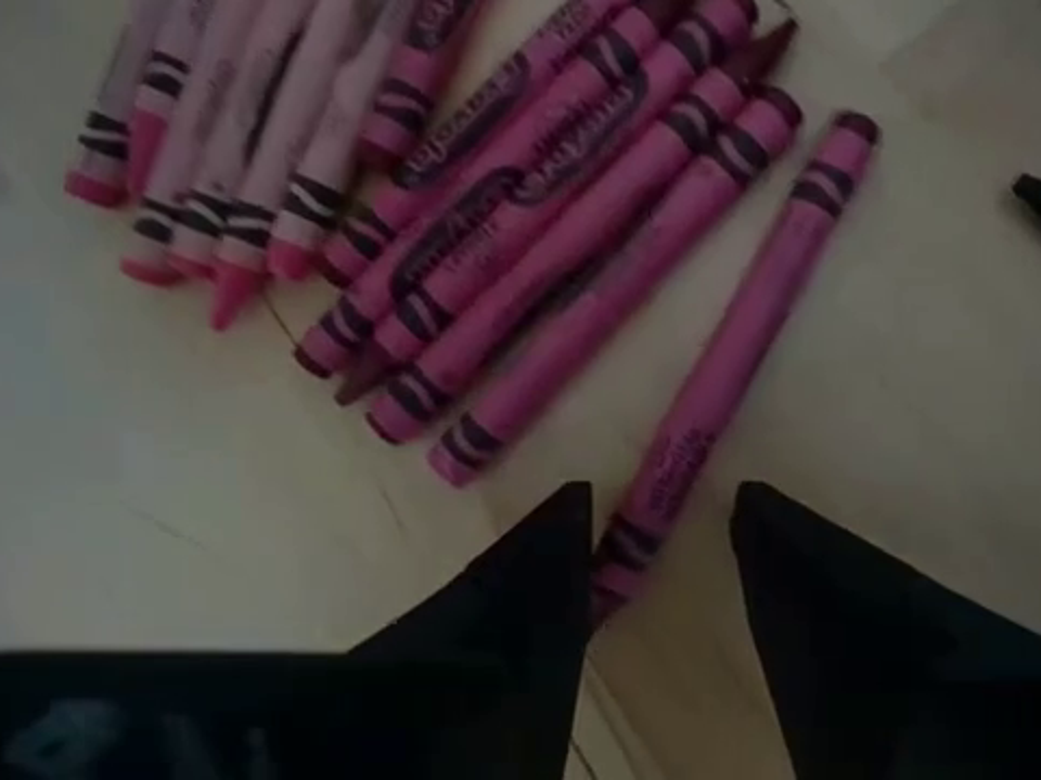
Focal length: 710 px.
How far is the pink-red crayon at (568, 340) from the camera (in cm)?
10.5
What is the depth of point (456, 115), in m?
0.112
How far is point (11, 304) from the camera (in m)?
0.128
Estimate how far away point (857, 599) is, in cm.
6.9
